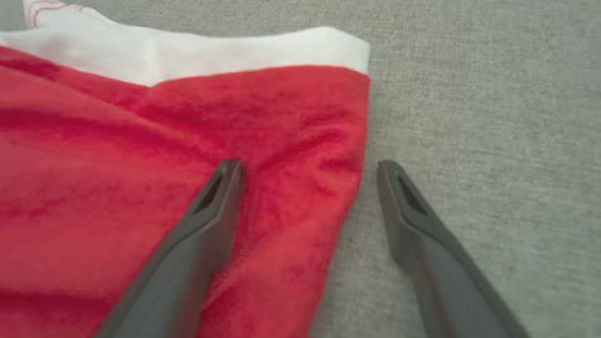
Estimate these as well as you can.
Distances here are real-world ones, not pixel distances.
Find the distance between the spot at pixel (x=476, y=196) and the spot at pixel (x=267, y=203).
0.058 meters
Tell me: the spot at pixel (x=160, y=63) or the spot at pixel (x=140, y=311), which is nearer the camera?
the spot at pixel (x=140, y=311)
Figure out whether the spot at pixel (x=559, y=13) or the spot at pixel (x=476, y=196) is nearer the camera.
the spot at pixel (x=476, y=196)
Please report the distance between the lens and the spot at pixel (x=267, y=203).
0.098 meters
